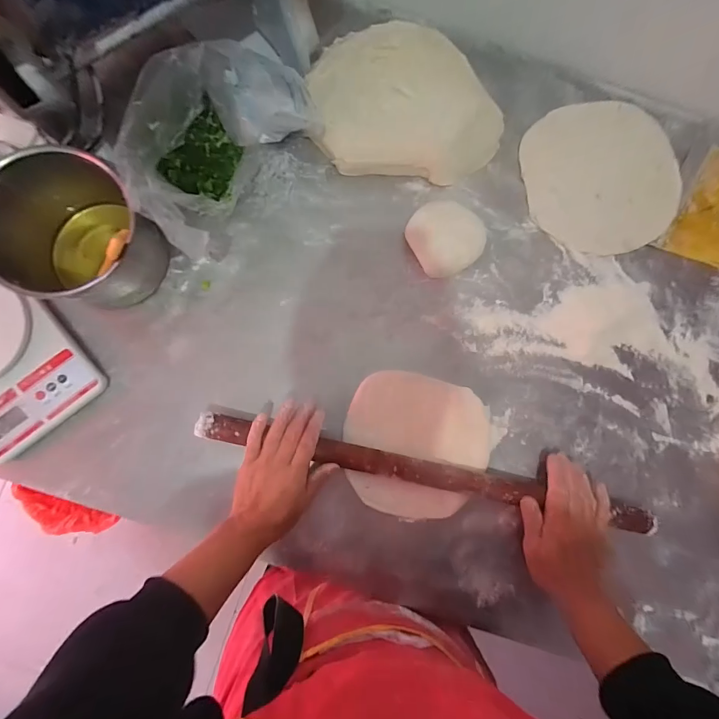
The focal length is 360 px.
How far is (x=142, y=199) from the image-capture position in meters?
0.353

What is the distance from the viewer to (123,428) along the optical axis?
0.447 metres

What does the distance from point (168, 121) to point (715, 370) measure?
2.472ft

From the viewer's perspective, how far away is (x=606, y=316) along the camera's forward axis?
1.659ft

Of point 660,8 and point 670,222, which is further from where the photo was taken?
point 660,8

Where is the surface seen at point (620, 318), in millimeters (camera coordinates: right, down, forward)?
(367, -58, 508)

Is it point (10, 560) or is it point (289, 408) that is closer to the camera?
point (289, 408)

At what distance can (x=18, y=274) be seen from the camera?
40.9 centimetres

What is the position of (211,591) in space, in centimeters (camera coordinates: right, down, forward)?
(-13.6, 21.3, 33.8)

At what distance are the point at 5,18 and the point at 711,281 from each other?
898 mm

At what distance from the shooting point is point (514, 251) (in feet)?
1.674

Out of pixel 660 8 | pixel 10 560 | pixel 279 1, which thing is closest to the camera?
pixel 279 1

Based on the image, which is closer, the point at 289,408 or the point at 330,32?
the point at 289,408

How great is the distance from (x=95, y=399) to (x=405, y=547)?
16.71 inches

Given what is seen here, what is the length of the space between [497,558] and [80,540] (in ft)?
4.128

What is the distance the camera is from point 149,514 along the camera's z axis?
0.447 m

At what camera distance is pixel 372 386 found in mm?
466

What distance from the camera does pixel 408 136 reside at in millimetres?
466

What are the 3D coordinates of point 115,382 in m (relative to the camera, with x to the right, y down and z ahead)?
(-0.302, 0.028, 0.451)

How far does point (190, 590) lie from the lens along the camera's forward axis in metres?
0.328

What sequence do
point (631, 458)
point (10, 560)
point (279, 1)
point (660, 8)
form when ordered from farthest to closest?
point (10, 560) → point (660, 8) → point (631, 458) → point (279, 1)

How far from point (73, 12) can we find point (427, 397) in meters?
0.563

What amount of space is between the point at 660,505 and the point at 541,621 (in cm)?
22.4
